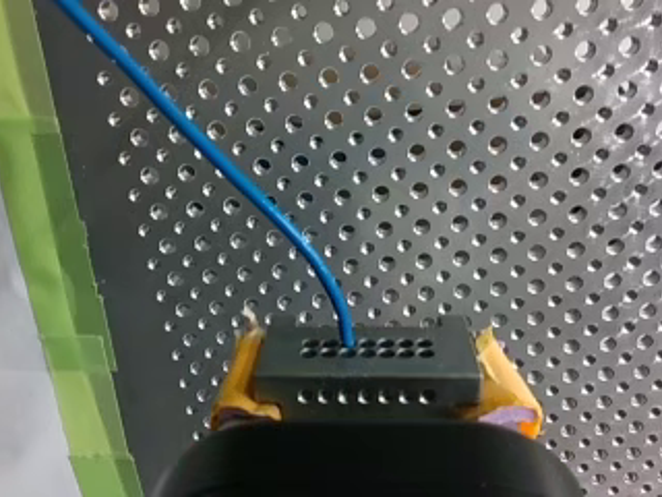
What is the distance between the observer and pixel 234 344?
0.370 meters

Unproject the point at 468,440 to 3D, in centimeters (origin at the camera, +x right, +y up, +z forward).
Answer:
(1.7, -2.4, 7.7)

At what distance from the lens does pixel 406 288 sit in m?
0.346

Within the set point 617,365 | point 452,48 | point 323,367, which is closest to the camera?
point 323,367

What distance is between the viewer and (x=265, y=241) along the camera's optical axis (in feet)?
1.121

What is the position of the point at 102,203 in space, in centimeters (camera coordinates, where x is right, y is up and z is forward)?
(-12.3, 2.4, 34.1)

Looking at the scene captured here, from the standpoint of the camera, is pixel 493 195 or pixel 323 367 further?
pixel 493 195

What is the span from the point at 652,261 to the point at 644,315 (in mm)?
33

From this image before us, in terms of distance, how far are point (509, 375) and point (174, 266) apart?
0.868 ft

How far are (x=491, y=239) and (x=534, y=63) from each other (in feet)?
0.297

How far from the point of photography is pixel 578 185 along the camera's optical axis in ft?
1.033

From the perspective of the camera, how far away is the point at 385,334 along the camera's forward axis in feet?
0.411

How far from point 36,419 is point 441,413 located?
0.371m

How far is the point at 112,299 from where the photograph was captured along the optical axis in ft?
1.198

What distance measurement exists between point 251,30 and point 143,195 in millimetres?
105

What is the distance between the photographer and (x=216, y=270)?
1.153 ft

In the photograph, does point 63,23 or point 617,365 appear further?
point 617,365

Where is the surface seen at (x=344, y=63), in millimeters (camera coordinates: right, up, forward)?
(7, 89, 301)

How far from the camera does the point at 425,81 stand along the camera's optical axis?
0.301 metres

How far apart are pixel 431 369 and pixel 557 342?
0.265 meters

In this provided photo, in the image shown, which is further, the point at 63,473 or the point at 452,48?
the point at 63,473

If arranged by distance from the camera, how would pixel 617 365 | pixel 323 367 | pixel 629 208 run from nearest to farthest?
pixel 323 367 → pixel 629 208 → pixel 617 365

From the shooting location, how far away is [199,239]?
346mm
